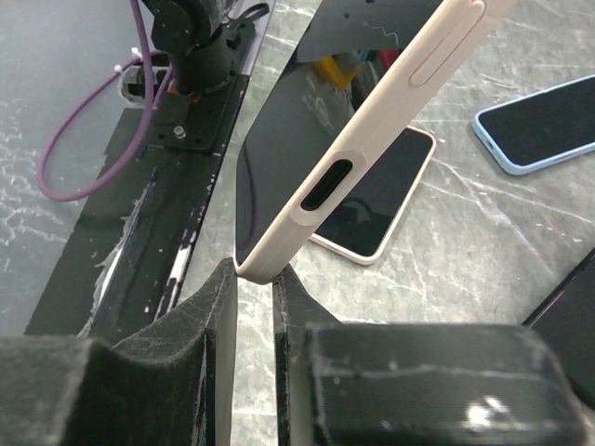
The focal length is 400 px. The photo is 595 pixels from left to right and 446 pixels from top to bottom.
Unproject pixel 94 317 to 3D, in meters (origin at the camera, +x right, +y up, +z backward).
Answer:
(-0.170, -0.079, -0.327)

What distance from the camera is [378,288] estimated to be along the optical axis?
336 millimetres

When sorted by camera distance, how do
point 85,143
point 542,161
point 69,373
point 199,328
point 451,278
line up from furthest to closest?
point 85,143
point 542,161
point 451,278
point 199,328
point 69,373

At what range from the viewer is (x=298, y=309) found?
0.096 m

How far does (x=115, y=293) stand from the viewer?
337mm

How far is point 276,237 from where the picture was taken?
0.116 m

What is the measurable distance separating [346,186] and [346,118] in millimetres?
17

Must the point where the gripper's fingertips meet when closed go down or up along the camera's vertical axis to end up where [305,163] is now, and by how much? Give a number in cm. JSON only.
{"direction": "up", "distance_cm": 3.4}

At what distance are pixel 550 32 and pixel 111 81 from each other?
1.673 ft

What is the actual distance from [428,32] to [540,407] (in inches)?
2.74

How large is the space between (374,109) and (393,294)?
265 mm

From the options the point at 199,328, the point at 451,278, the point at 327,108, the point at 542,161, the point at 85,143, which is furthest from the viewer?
the point at 85,143

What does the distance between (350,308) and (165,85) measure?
308mm

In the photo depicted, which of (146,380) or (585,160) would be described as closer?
(146,380)

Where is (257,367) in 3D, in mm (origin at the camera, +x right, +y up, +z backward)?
(-31, -111, -309)

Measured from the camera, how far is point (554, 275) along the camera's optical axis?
1.107ft

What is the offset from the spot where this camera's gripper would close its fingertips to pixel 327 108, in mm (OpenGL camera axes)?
(22, 49, 40)

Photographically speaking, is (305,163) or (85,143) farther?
(85,143)

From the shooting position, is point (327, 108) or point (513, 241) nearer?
point (327, 108)

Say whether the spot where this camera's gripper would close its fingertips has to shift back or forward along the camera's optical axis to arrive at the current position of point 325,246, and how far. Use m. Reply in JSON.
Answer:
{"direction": "forward", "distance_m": 0.202}

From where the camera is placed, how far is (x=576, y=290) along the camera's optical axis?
32.0cm

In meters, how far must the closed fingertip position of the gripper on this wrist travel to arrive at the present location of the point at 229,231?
0.223

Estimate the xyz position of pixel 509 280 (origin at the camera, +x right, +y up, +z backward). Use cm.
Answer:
(17.1, -4.6, -33.6)

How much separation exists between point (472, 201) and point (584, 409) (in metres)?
0.175

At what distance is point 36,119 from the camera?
438mm

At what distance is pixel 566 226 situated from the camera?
357mm

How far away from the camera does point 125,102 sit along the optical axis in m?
0.442
